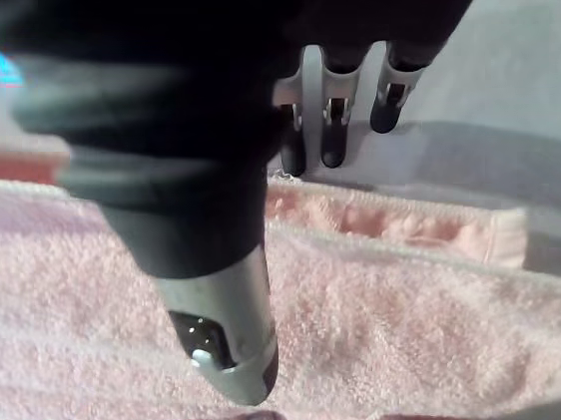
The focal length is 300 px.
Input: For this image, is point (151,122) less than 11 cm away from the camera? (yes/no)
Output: Yes
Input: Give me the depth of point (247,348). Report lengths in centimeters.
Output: 7.0 cm
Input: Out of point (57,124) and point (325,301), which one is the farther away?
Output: Point (325,301)
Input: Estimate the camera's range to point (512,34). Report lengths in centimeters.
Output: 11.5 cm
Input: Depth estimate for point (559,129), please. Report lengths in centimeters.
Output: 13.0 cm
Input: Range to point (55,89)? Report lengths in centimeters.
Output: 4.3 cm
